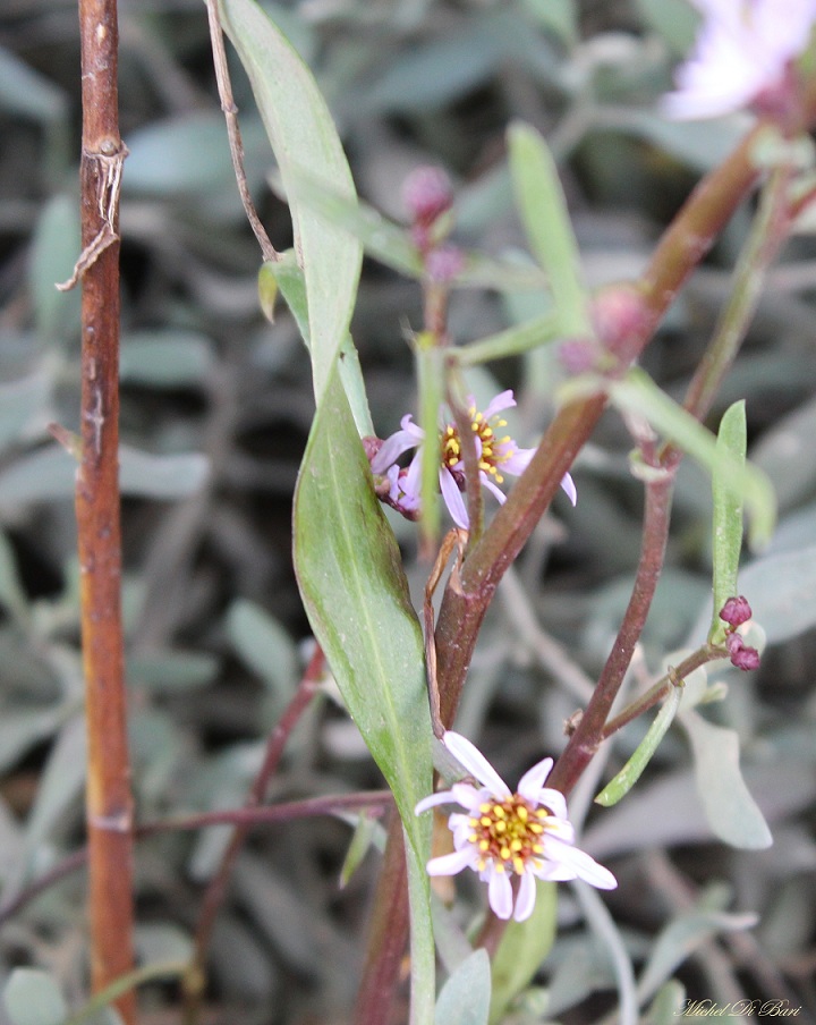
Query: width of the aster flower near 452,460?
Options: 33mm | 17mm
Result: 17mm
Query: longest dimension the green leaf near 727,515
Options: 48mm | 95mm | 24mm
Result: 24mm
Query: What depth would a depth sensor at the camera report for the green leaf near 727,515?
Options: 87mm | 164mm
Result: 164mm
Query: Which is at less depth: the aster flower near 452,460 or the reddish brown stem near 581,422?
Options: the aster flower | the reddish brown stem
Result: the reddish brown stem
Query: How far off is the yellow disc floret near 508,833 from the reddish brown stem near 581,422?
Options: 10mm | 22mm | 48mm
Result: 48mm
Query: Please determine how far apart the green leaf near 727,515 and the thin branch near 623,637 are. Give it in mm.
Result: 17mm
